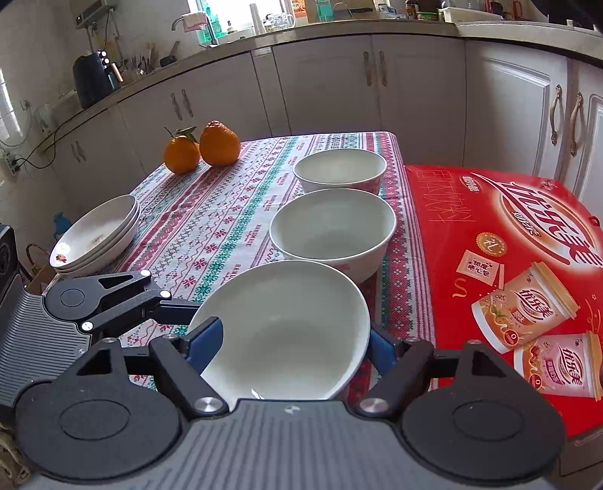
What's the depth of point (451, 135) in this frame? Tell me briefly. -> Roughly 0.965 meters from the viewpoint.
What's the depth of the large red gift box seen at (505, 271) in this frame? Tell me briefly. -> Roughly 0.231 meters from the viewpoint.
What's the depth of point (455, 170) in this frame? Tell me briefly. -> Roughly 0.383 meters from the viewpoint.
